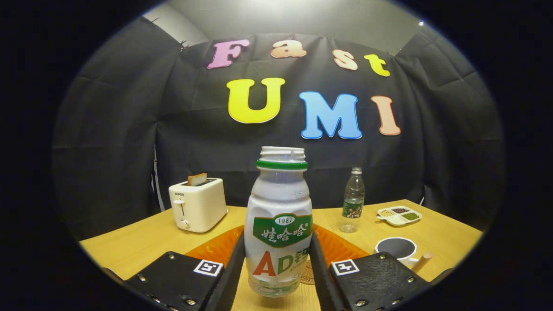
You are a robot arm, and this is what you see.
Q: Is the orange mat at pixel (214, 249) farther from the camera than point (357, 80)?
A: Nope.
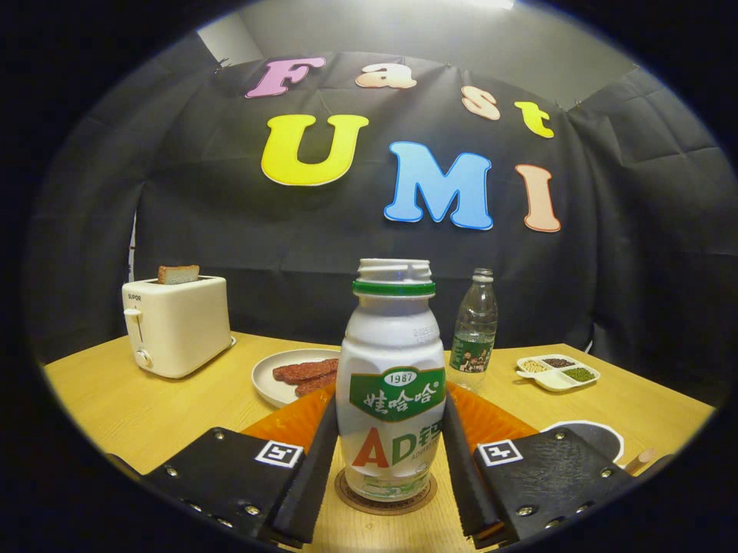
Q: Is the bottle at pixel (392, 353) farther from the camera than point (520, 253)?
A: Nope.
